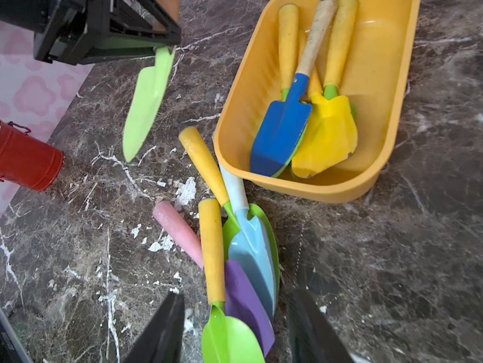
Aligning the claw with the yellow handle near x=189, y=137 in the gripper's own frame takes 5.2 cm left and 2.6 cm down.
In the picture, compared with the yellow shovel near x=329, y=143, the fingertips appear lower.
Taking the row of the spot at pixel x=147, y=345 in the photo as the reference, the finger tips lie above it.
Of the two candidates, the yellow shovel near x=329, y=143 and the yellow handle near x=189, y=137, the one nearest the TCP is the yellow shovel.
